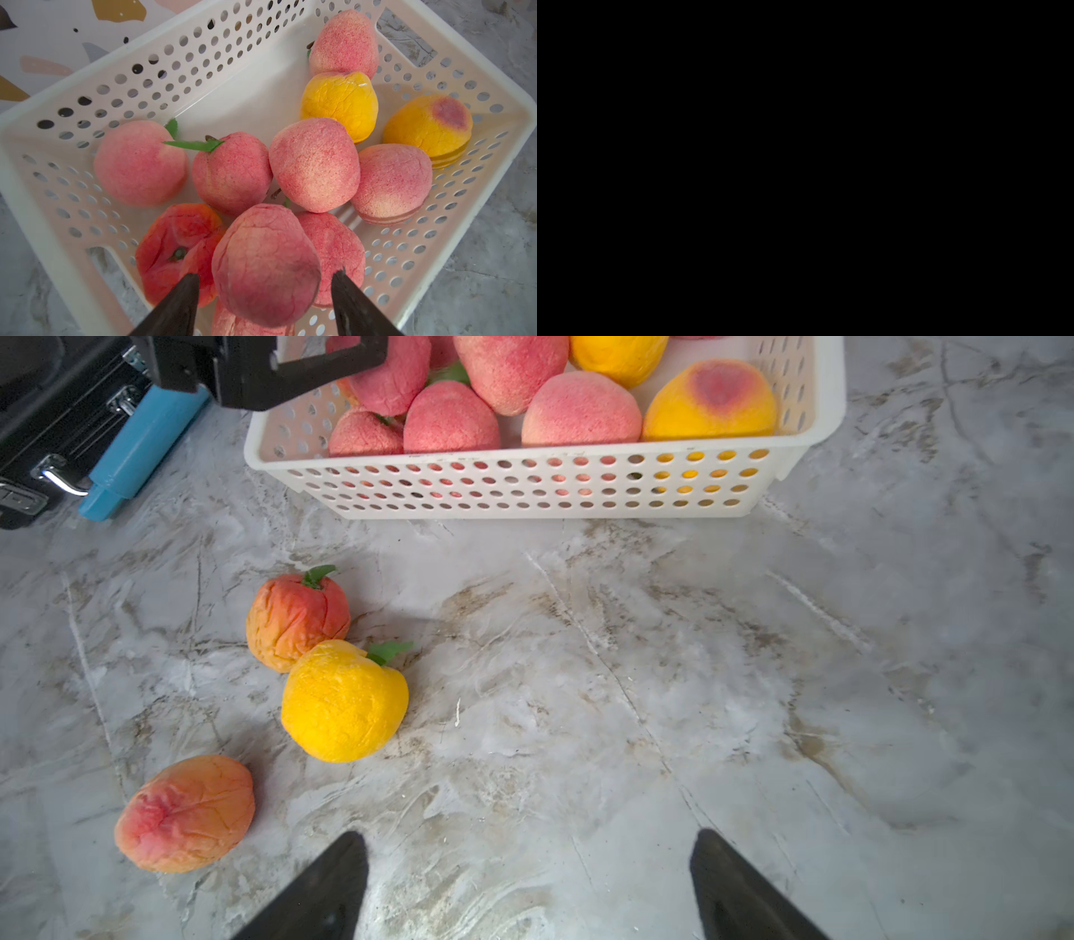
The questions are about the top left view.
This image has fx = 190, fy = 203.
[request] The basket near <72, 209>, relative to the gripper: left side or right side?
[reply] left
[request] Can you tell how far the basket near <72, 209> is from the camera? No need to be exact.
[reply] about 0.14 meters
